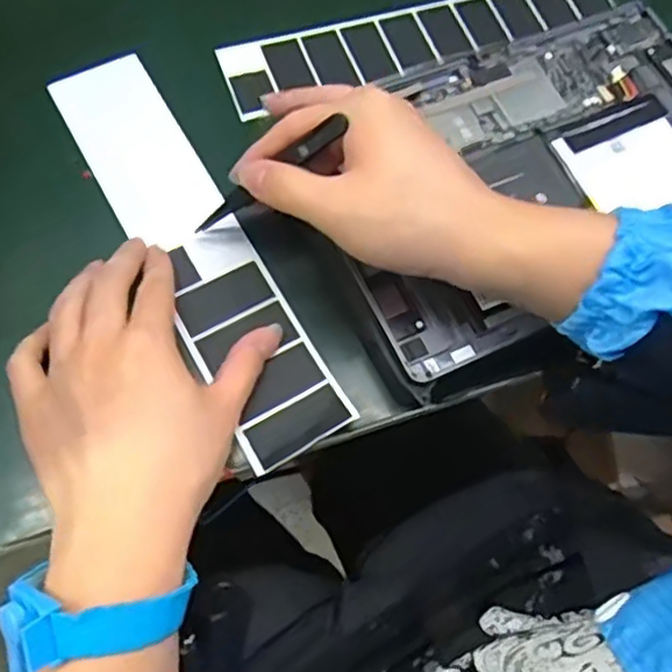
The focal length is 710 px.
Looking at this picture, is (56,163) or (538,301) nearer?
(538,301)

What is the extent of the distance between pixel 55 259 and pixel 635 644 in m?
0.33

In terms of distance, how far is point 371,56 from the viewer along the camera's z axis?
44.2cm

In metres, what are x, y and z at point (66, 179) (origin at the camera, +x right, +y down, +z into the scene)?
(-0.152, -0.088, 0.392)

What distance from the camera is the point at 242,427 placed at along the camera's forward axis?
348 millimetres

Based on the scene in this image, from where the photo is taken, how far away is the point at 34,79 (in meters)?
0.41

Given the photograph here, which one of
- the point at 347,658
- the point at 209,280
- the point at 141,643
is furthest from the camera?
the point at 347,658

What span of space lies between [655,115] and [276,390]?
27.2cm

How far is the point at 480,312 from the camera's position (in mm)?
356

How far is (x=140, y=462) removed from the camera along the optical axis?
29.1 centimetres

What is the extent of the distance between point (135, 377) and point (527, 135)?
0.840ft

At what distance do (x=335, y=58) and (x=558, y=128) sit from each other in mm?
144

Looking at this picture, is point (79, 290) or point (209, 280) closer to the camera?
point (79, 290)

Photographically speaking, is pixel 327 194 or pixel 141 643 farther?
pixel 327 194

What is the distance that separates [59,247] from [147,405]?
0.13 metres

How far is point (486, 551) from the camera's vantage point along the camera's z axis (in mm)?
480

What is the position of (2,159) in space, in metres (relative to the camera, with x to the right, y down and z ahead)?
(-0.188, -0.099, 0.391)

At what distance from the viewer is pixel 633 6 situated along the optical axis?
437 mm

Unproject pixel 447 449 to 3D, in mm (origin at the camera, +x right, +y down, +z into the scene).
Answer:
(90, 92, 580)

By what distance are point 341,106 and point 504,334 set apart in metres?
0.14

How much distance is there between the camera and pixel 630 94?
0.42 m

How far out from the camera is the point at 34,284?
0.37 metres

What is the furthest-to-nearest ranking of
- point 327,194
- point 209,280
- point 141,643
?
point 209,280 → point 327,194 → point 141,643
